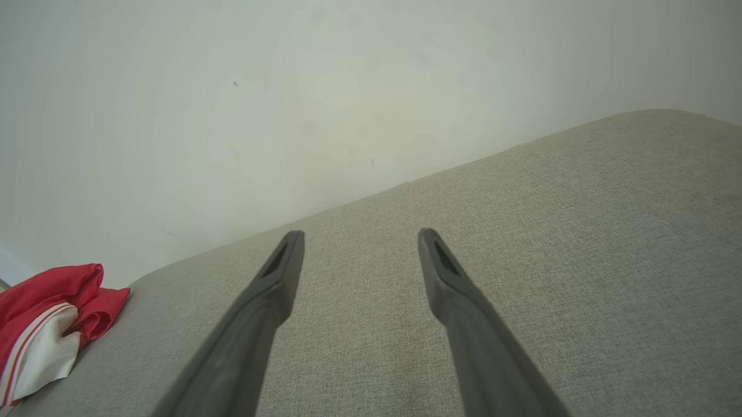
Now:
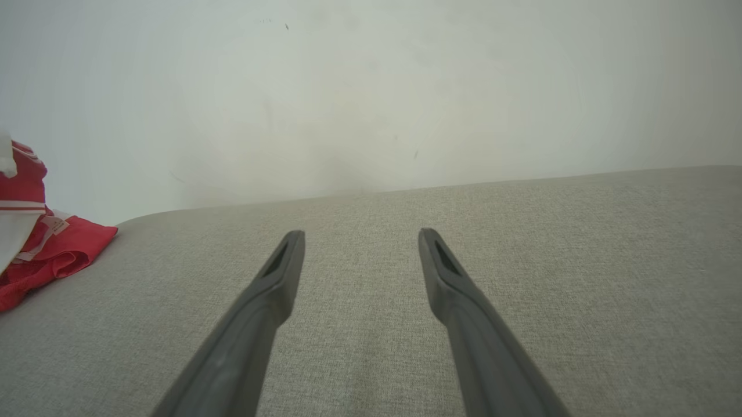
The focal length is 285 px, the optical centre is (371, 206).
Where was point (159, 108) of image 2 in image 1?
[140, 174]
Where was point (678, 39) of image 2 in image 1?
[556, 22]
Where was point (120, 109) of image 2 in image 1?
[104, 183]
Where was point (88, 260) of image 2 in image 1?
[111, 319]
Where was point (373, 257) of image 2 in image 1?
[342, 257]
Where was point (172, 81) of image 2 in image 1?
[146, 149]
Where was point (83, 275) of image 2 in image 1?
[112, 332]
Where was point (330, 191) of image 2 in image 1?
[307, 211]
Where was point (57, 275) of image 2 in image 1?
[89, 338]
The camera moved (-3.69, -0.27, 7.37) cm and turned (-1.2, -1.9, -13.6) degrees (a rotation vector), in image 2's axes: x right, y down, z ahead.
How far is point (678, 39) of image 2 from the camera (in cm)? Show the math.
In image 1: (556, 22)
Lens distortion: too large to triangulate
Estimated depth ≈ 35.0 cm
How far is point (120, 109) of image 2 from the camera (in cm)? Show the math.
In image 1: (104, 183)
Lens distortion: too large to triangulate
Estimated depth ≈ 58.0 cm
